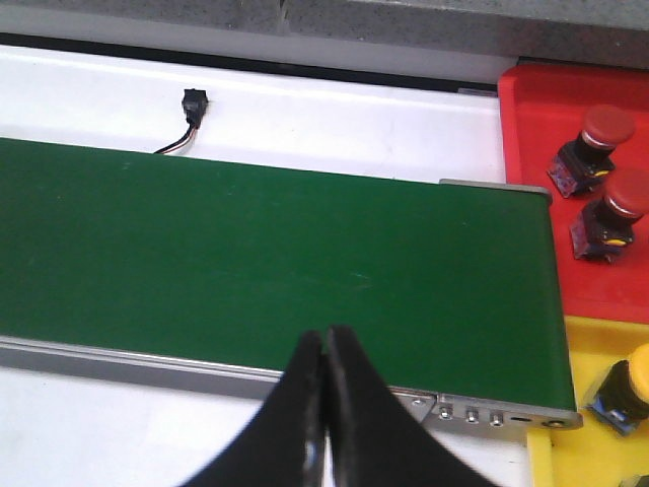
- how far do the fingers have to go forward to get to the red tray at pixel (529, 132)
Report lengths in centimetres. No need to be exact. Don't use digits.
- thirty-eight centimetres
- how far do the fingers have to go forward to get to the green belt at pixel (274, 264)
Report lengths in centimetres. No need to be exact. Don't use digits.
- twenty centimetres
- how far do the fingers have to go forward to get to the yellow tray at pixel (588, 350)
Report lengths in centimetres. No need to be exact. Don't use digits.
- twenty-one centimetres
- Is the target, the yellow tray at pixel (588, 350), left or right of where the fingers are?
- right
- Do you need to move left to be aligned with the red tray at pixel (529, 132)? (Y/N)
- N
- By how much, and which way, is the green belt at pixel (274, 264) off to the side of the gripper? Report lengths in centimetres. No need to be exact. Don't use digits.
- left: three centimetres
